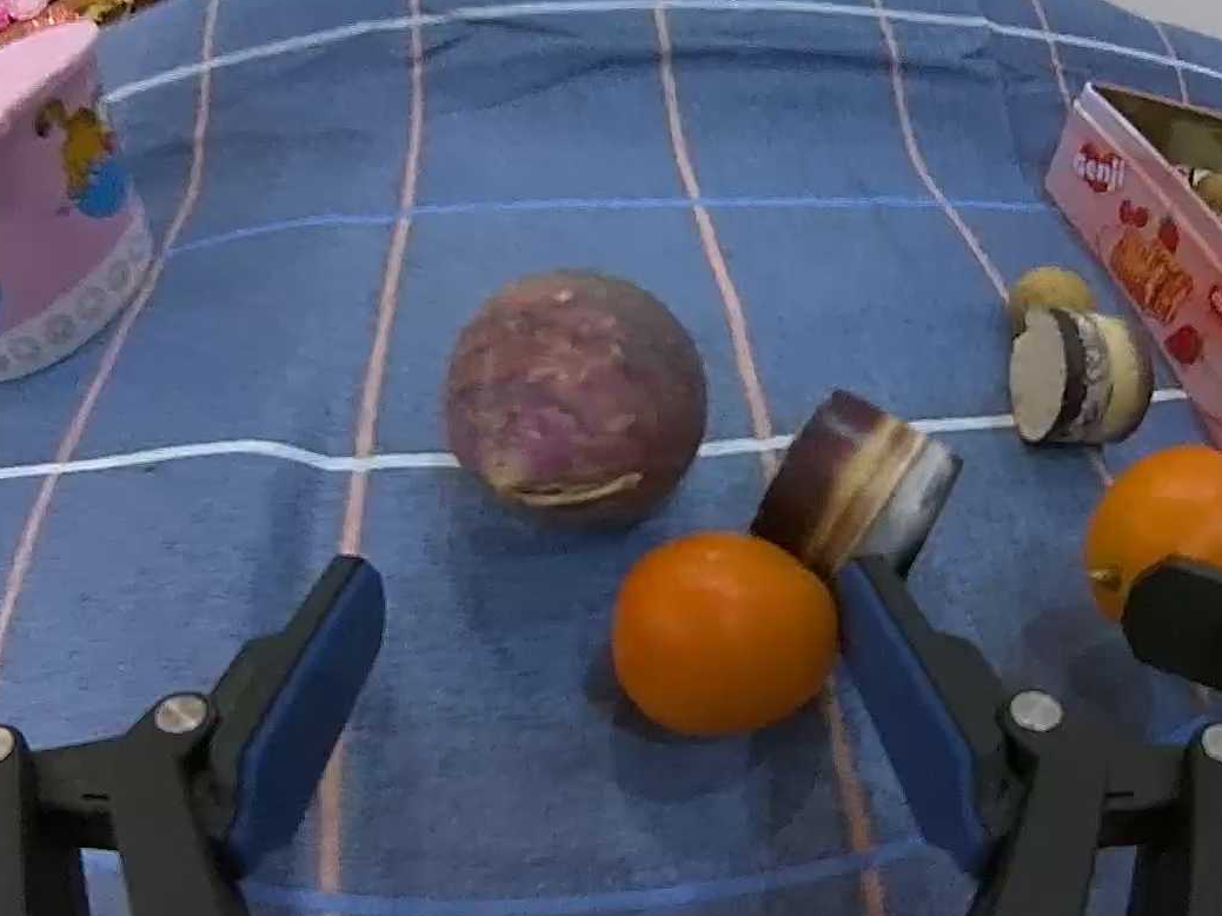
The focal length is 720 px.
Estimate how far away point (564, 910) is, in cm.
9.3
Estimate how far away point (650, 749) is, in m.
0.113
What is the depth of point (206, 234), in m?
0.213
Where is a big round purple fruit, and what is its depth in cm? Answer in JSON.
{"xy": [576, 398], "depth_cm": 11.6}
